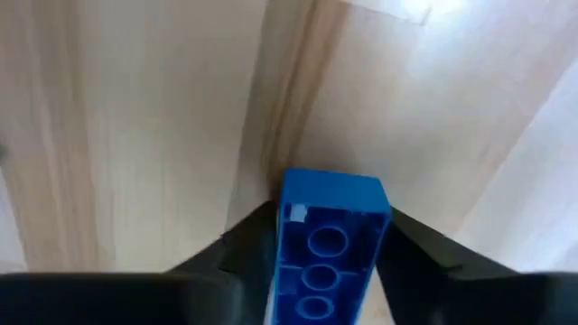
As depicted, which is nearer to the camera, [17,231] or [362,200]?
[362,200]

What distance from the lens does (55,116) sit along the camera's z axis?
0.333 ft

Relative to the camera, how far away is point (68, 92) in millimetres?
97

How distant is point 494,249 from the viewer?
0.11 meters

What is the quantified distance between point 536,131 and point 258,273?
0.313 ft

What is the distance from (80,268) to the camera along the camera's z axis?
0.14 m

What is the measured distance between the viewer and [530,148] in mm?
94

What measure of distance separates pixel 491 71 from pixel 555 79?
0.02 meters

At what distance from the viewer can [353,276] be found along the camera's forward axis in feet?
0.31

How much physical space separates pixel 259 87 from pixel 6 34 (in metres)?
0.08

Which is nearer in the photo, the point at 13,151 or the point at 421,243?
the point at 421,243

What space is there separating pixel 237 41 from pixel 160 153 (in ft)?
0.16

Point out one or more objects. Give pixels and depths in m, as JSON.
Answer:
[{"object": "blue brick", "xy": [327, 248], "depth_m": 0.089}]

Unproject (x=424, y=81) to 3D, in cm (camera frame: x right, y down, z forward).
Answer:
(4.0, -2.5, 8.7)

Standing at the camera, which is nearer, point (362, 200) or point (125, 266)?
point (362, 200)

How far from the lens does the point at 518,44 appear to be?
80 mm

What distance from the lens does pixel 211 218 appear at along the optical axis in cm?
11.7

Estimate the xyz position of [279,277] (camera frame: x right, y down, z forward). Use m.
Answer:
(-0.004, 0.036, 0.094)
